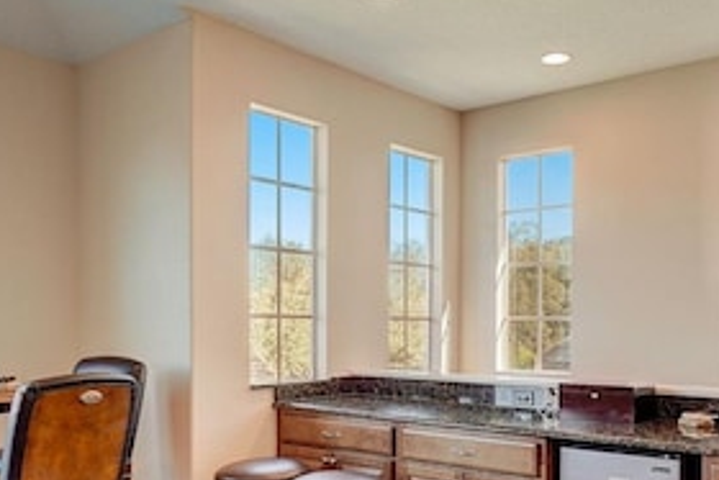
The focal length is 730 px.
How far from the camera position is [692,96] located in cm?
435

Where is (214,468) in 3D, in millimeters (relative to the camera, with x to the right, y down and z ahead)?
(-731, 1165, 3638)

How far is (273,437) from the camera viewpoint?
3.96 metres

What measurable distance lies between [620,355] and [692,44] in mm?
1822

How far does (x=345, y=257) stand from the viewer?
4458mm

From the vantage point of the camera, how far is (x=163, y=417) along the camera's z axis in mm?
3721

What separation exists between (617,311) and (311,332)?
191 centimetres

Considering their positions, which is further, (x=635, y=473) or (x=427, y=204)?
(x=427, y=204)

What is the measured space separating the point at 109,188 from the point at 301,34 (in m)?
1.36

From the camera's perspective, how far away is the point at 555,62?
4.41m

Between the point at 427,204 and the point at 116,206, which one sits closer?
the point at 116,206

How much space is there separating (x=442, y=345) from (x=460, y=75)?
72.5 inches

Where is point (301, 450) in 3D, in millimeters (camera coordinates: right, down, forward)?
(-305, 1130, 3817)

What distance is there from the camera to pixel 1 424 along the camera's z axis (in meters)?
4.02

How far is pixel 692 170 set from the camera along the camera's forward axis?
431cm

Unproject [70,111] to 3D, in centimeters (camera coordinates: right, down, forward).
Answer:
(-168, -72, 453)

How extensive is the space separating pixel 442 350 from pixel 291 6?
2.59 m

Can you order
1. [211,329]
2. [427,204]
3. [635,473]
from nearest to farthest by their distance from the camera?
[635,473] < [211,329] < [427,204]

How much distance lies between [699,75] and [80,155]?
3642mm

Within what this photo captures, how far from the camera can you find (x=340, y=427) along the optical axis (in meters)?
3.63

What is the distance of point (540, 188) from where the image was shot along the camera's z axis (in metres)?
5.07

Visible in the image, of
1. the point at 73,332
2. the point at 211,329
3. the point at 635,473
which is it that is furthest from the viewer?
the point at 73,332
